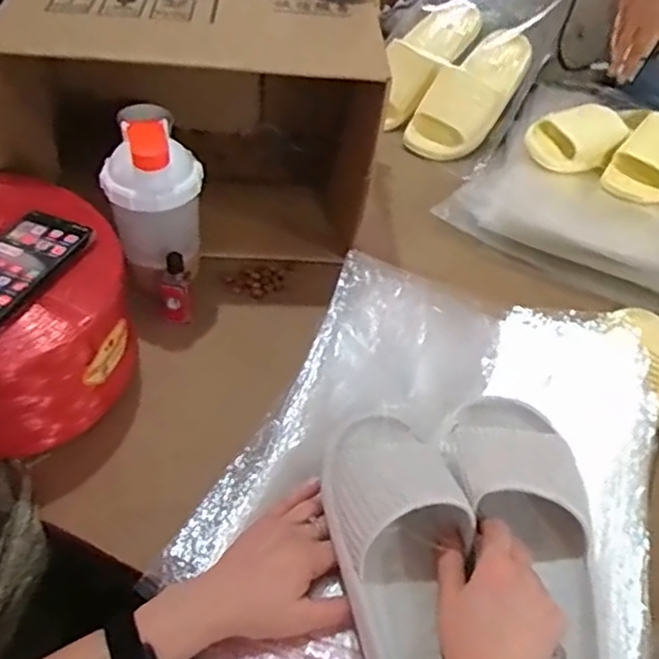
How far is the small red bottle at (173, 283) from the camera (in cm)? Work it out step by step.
Edges: (173, 251), (176, 323)
True span ≈ 7.7 cm
Apparent span = √((176 - 173)² + (323 - 251)²) = 72 px
Focal length ≈ 680 px
Depth = focal length · true span / apparent span = 680 · 7.7 / 72 = 72.7 cm
